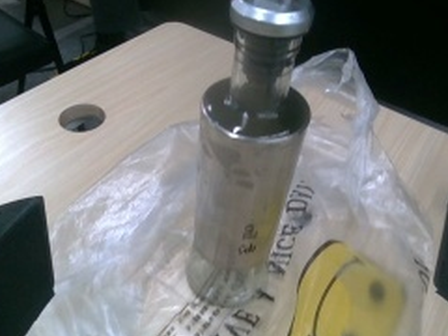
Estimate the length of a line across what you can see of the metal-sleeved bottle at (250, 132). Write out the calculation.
Real size ≈ 5.0 cm
Endpoints: (201, 128), (303, 137)
Size in the image = √((303 − 201)² + (137 − 128)²) = 102 px
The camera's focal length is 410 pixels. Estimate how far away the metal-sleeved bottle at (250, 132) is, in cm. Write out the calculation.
Depth = focal length × real size ÷ size in the image = 410 × 5.0 ÷ 102 = 20.1 cm
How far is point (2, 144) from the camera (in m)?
0.407
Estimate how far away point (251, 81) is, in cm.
18.1
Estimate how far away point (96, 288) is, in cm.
28.2
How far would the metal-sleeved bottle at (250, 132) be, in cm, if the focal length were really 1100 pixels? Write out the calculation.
Depth = focal length × real size ÷ size in the image = 1100 × 5.0 ÷ 102 = 53.9 cm
